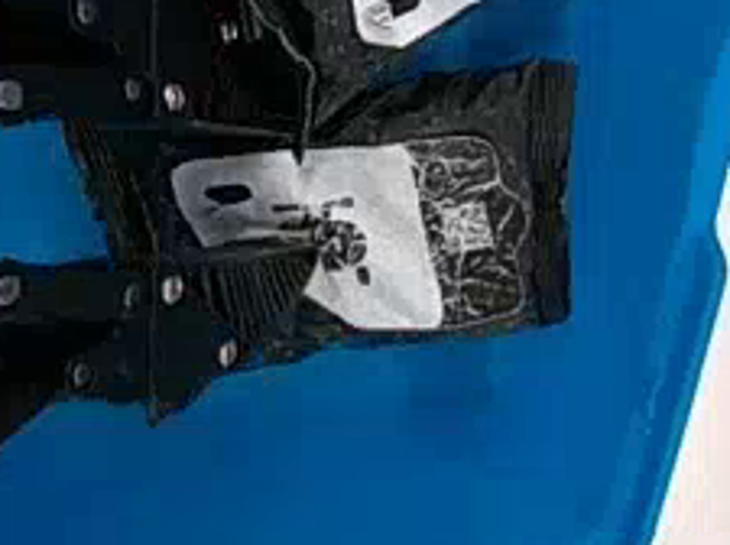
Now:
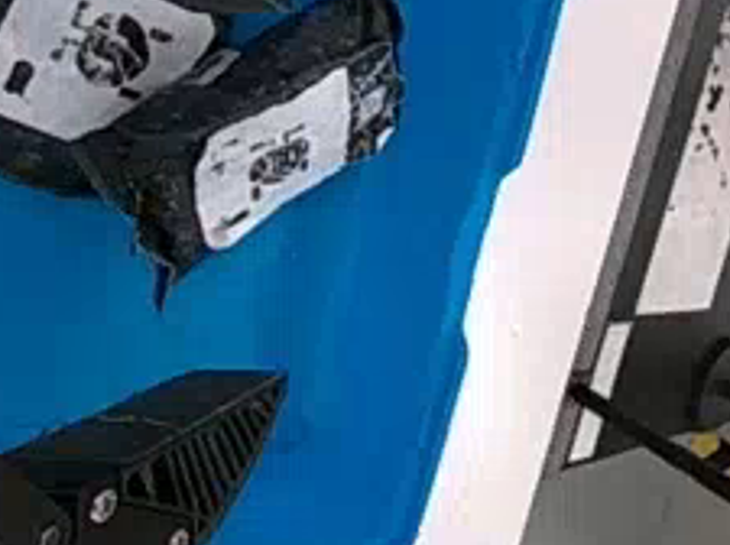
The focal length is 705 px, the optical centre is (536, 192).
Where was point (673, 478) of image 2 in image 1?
out of view
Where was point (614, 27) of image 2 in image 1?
out of view
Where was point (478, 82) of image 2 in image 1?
out of view
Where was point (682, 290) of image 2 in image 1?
out of view
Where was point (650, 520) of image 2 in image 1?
out of view
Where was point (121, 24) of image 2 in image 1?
out of view
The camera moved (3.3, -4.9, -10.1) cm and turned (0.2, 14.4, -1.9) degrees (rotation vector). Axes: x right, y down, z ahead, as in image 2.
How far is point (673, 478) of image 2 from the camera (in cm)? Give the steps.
In image 1: out of view, so can't triangulate
Depth ≈ 239.0 cm
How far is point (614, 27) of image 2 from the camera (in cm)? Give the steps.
In image 1: out of view, so can't triangulate
Depth ≈ 43.9 cm
